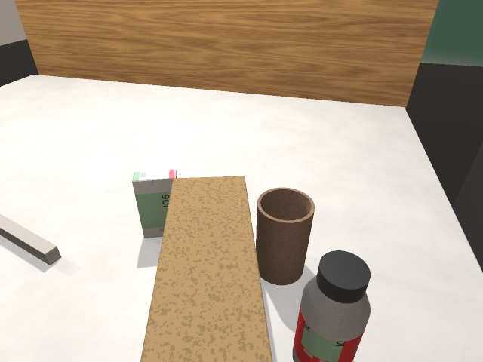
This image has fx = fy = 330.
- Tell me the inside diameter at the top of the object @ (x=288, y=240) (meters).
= 0.044
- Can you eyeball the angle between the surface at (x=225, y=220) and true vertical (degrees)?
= 90
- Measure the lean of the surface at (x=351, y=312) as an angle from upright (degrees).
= 23
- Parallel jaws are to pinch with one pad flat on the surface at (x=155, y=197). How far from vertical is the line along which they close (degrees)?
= 90
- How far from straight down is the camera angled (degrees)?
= 56
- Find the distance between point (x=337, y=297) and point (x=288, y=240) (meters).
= 0.088
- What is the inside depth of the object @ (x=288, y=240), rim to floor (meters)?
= 0.073
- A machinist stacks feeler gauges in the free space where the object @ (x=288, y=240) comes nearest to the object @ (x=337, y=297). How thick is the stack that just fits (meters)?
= 0.048
